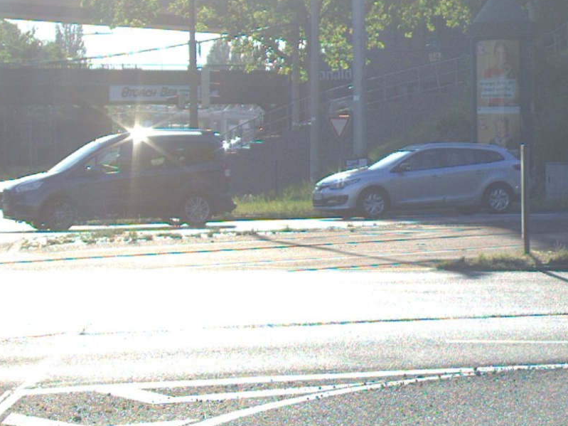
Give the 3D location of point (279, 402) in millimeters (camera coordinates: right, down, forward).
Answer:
(-28, 1068, 13825)

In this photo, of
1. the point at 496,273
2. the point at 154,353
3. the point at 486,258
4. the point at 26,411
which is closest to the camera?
the point at 26,411

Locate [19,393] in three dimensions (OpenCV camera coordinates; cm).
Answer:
(-155, 106, 1444)

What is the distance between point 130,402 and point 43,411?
56cm

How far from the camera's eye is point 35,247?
3095 centimetres

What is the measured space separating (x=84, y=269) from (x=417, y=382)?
12061mm

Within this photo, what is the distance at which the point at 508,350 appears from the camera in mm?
16939

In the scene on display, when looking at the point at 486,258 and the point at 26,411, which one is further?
the point at 486,258

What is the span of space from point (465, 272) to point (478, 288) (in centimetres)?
228

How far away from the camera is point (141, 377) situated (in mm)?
15322

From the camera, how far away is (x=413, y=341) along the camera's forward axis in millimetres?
17644

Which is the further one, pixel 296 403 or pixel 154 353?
pixel 154 353

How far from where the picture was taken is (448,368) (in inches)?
623

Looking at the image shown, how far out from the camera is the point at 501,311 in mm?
20278

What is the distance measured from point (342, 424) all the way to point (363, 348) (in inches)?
165

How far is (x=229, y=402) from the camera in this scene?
1382cm

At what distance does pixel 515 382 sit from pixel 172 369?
2364 millimetres

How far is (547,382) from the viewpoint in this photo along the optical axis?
14.7 m

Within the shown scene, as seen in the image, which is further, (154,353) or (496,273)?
(496,273)

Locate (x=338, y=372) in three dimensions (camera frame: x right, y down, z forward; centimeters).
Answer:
(35, 101, 1564)

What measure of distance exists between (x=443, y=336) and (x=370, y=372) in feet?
8.05

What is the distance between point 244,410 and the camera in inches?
527

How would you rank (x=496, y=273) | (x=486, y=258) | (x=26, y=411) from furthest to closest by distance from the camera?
(x=486, y=258)
(x=496, y=273)
(x=26, y=411)
